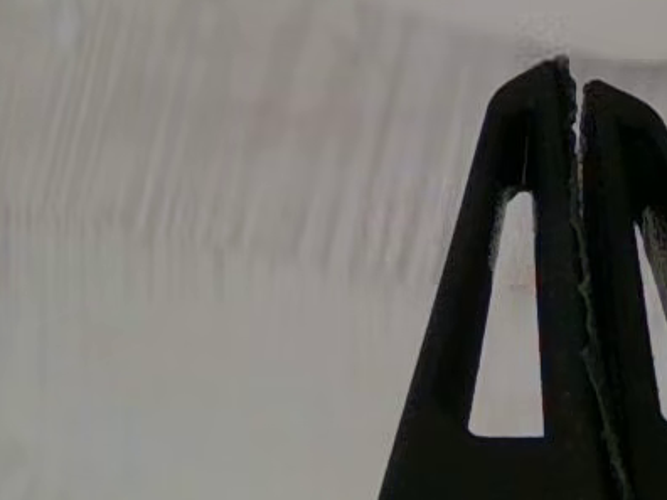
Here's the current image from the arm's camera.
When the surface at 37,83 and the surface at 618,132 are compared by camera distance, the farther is the surface at 37,83.
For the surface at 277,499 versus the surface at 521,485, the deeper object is the surface at 277,499.
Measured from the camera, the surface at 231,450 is 53 centimetres away.
